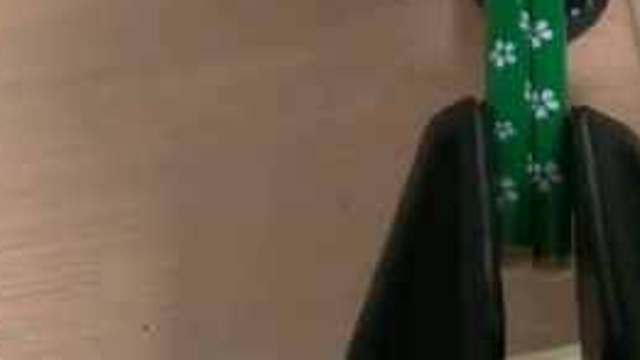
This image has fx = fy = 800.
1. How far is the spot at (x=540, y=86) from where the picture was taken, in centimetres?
13.7
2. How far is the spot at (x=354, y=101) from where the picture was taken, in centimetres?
16.6
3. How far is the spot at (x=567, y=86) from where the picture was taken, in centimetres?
15.1
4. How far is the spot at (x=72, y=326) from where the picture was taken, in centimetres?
17.4
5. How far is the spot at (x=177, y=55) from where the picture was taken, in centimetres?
18.2
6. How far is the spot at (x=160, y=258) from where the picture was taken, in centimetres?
17.1
